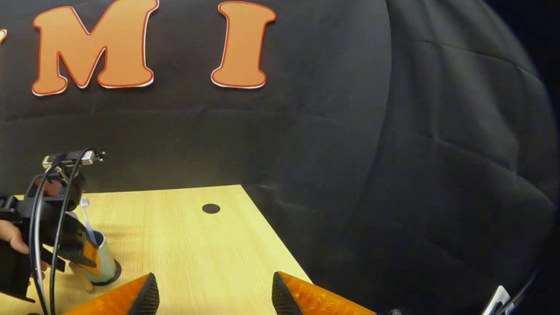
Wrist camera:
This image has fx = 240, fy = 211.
Input: How far away does the point at column 116, row 73 sit from the point where this was shot? Tell me briefly.
Output: I'd say 47.4 cm.
Input: What is the depth value of the point at column 335, row 271? Tell me briefly.
Output: The point at column 335, row 271 sits about 97.4 cm away.
Input: Tell me how far it is between the point at column 138, row 84 and the point at column 335, row 271. Tell me briefly.
Output: roughly 115.4 cm
Input: From this vantage point, how far off is the point at column 215, row 88? Tell me briefly.
Output: That's 62.5 cm.
